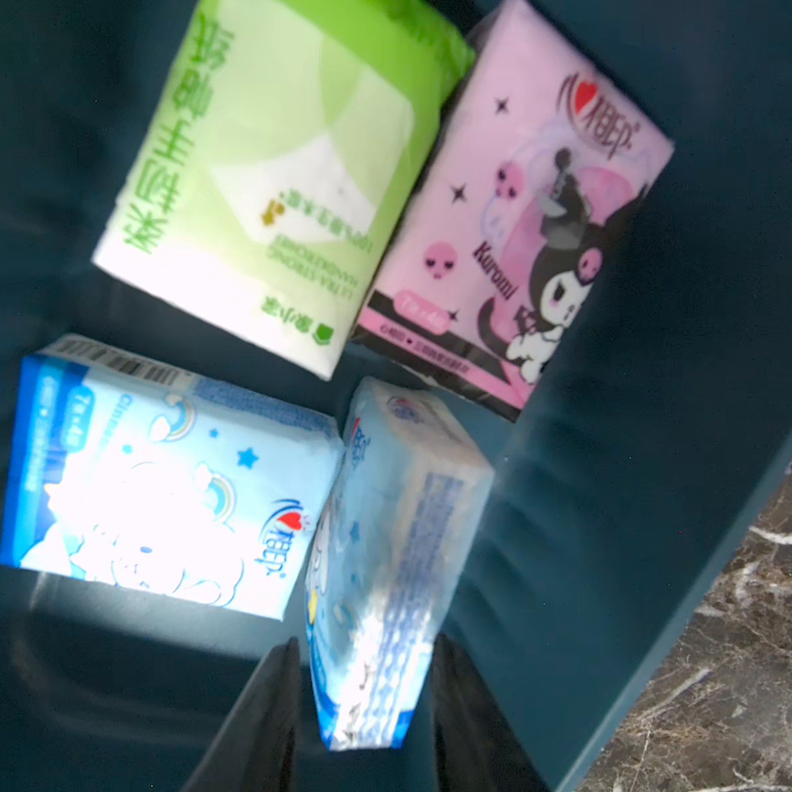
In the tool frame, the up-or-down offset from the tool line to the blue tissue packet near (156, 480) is three centimetres up.
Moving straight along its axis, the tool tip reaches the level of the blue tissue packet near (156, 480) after two centimetres.
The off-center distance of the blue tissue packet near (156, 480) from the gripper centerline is five centimetres left.
